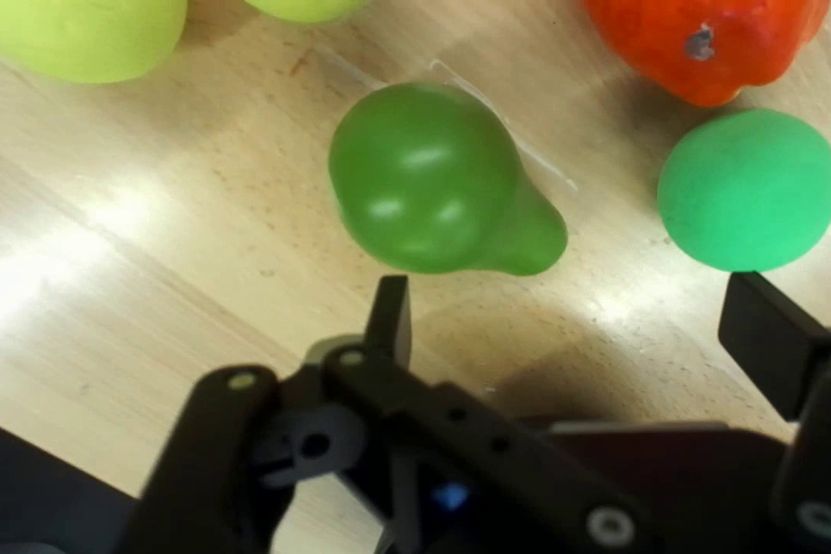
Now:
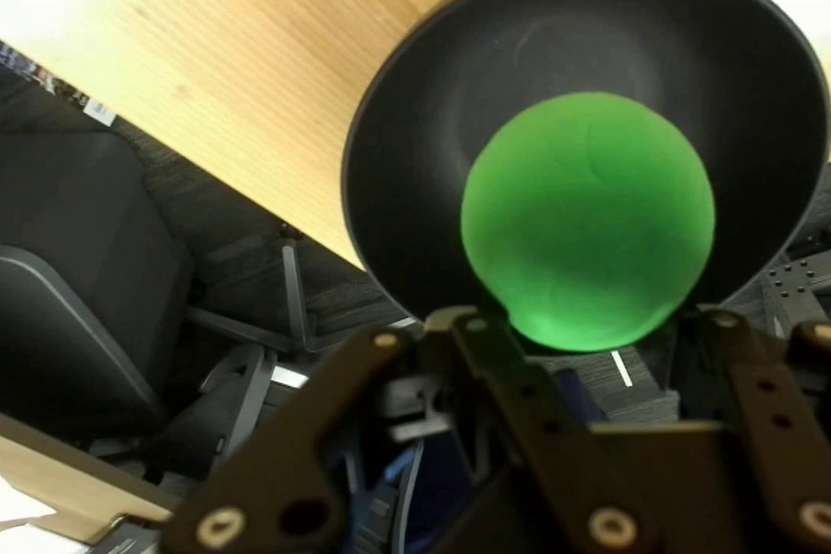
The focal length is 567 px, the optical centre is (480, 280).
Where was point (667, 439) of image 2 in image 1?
on the gripper
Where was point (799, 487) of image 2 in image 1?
on the gripper
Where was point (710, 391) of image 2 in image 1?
on the gripper
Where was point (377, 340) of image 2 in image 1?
on the gripper
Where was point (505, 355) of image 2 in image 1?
on the gripper
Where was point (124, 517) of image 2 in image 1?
out of view
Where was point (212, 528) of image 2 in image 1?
on the gripper
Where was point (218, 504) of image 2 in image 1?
on the gripper
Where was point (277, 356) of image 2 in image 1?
out of view
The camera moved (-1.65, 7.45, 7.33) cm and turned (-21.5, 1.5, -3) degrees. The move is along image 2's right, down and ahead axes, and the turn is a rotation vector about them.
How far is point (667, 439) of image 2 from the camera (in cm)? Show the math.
In image 1: it moves with the camera, so can't triangulate
Depth by eye ≈ 9.2 cm
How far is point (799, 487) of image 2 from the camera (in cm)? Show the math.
In image 1: it moves with the camera, so can't triangulate
Depth by eye ≈ 7.5 cm
